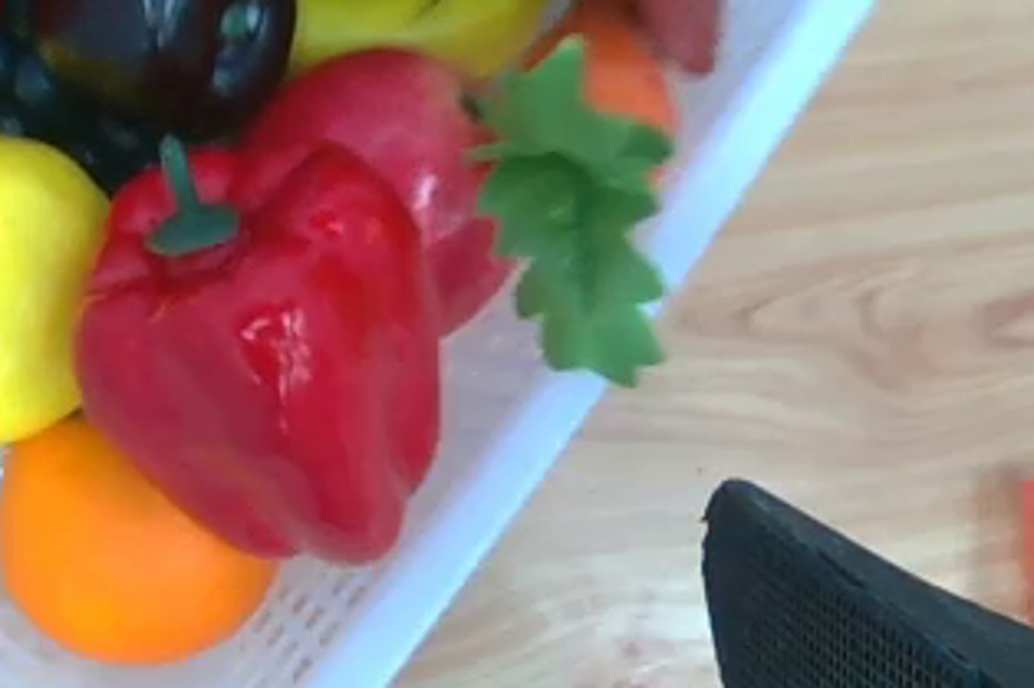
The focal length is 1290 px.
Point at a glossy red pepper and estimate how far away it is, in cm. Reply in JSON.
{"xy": [258, 330], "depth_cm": 24.6}
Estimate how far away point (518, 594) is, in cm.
39.1
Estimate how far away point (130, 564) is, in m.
0.31
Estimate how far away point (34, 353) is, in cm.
29.2
